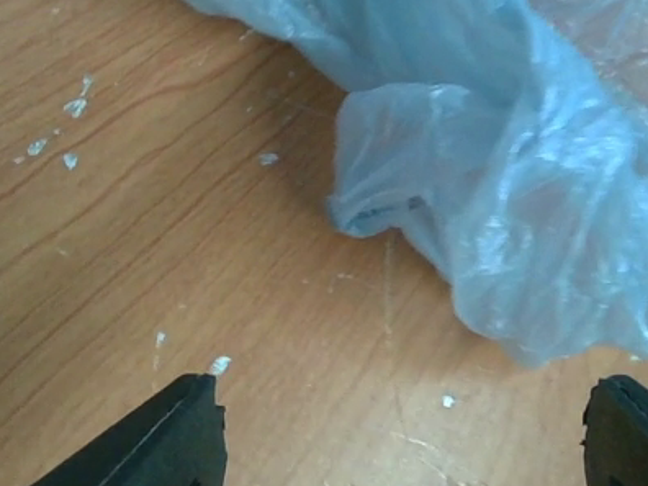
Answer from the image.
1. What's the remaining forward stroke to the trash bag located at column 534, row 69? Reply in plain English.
Ignoring sideways offset, the trash bag located at column 534, row 69 is ahead of the fingertips along the approach axis by 3.3 inches.
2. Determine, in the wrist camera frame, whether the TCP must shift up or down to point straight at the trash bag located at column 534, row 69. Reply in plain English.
In this camera frame, the fingers aim at the trash bag located at column 534, row 69 once they move up.
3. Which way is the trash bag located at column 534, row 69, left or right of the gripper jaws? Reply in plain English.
From the hand's current position, the trash bag located at column 534, row 69 is to the right.
